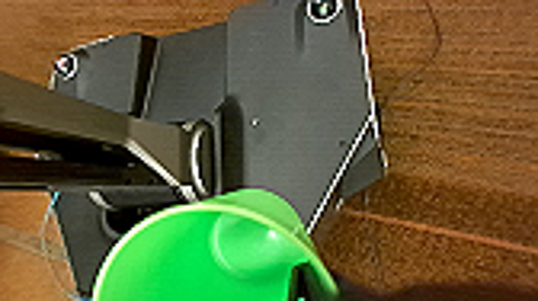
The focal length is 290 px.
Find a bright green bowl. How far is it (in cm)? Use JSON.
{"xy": [212, 251], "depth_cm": 17.9}
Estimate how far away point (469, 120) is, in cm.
63.9
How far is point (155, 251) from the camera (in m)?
0.145
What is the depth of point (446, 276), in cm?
61.5
